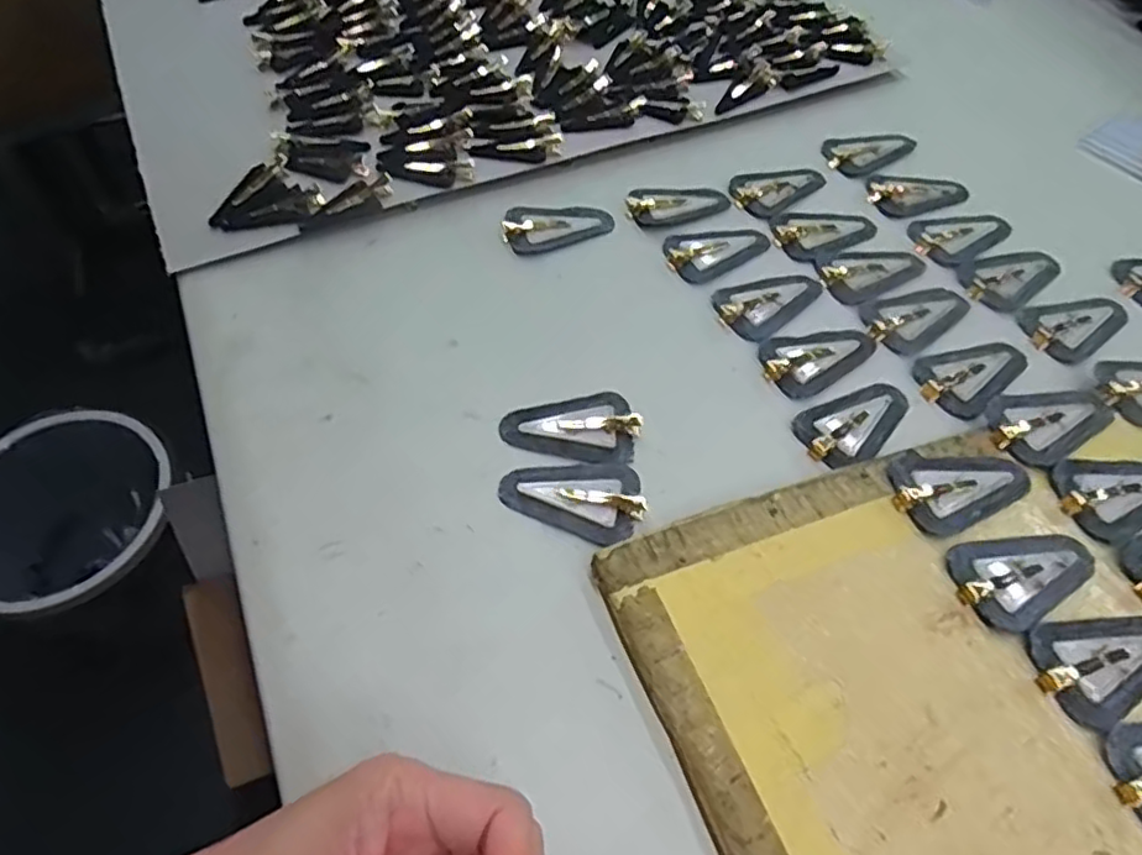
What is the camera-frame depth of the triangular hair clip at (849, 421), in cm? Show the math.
Edge pixels: (800, 442), (907, 400)
Real size parallel to the image plane ≈ 6.0 cm
Size in pixels = √((907 − 800)² + (442 − 400)²) = 115 px
Focal length ≈ 720 px
Depth = focal length × real size / size in pixels = 720 × 6.0 / 115 = 37.6 cm
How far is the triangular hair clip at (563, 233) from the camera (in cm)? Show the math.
Edge pixels: (501, 229), (613, 229)
Real size parallel to the image plane ≈ 7.0 cm
Size in pixels = 613 − 501 = 112 px
Depth = focal length × real size / size in pixels = 720 × 7.0 / 112 = 45.0 cm
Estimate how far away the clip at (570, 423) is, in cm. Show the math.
Edge pixels: (498, 424), (642, 424)
Real size parallel to the image plane ≈ 7.4 cm
Size in pixels = 642 − 498 = 144 px
Depth = focal length × real size / size in pixels = 720 × 7.4 / 144 = 37.0 cm
